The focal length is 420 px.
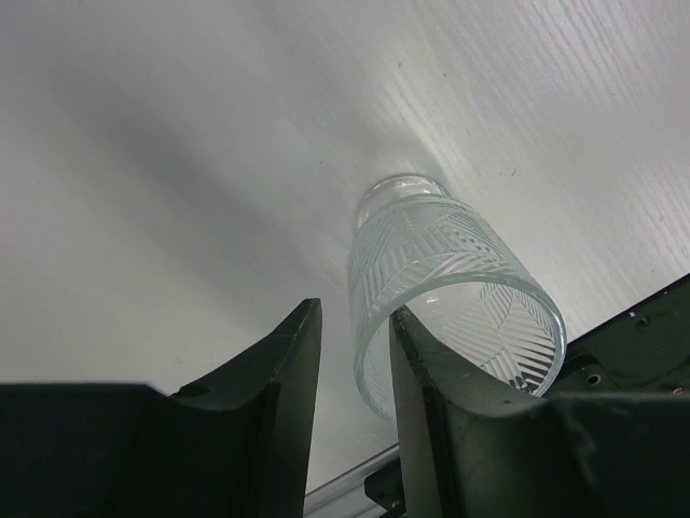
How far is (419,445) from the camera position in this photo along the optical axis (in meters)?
0.072

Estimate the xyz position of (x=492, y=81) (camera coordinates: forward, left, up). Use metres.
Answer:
(0.196, -0.066, 0.083)

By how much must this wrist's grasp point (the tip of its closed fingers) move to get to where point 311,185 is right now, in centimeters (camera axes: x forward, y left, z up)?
(6.8, 2.1, 5.8)

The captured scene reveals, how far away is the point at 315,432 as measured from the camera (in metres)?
0.305

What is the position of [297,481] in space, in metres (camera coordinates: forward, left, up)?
(0.089, 0.011, -0.047)

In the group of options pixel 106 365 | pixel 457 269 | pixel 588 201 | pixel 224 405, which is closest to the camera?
pixel 224 405

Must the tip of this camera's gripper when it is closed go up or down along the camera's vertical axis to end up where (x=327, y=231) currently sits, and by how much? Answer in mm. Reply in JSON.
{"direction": "up", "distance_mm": 34}

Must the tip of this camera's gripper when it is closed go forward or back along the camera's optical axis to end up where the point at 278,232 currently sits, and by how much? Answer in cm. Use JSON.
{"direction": "forward", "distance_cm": 8.0}

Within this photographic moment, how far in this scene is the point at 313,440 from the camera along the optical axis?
30.9 centimetres

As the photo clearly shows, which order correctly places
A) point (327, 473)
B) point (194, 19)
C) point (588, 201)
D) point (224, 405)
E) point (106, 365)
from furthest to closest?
point (327, 473), point (106, 365), point (588, 201), point (194, 19), point (224, 405)

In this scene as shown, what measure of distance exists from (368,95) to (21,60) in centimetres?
15.6

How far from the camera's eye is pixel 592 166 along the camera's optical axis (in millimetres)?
217

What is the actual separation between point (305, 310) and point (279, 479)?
0.066m

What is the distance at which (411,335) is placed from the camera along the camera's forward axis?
109 millimetres

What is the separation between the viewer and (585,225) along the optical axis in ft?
0.765

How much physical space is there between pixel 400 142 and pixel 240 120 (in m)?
0.078

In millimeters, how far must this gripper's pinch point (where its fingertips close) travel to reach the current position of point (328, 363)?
135

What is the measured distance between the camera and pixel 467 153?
0.212m

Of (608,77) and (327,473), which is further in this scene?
(327,473)

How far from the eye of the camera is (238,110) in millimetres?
199

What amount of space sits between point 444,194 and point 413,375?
0.489 feet

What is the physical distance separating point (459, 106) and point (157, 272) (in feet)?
0.607

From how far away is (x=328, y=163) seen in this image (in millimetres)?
212

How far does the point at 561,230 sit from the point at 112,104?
0.784 ft

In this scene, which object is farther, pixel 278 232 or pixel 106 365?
pixel 106 365

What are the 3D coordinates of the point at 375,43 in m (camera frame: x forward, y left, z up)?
(0.187, -0.011, 0.096)

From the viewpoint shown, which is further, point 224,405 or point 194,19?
point 194,19
